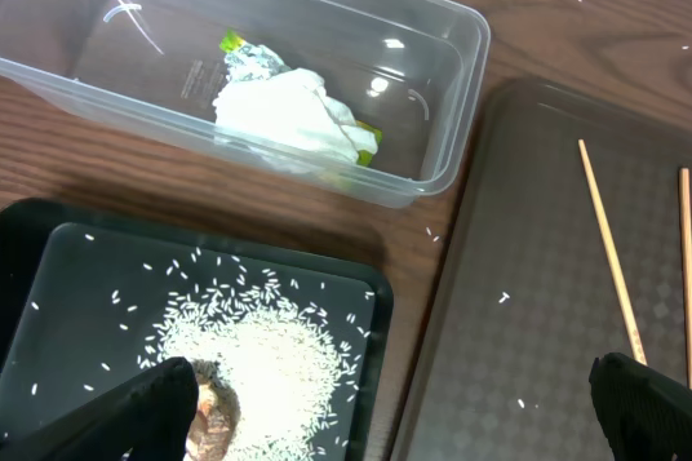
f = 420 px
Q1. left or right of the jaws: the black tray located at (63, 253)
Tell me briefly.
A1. Left, I think.

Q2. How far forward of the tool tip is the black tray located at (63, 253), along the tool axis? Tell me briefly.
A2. 199 millimeters in the pointing direction.

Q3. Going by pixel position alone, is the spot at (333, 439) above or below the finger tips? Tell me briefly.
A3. In the image, the spot at (333, 439) is below the finger tips.

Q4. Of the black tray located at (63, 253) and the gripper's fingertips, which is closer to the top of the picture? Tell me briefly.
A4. The black tray located at (63, 253) is nearer the top of the picture than the gripper's fingertips.

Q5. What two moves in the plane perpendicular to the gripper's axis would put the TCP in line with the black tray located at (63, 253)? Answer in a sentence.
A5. Move 248 millimeters left and 81 millimeters down.

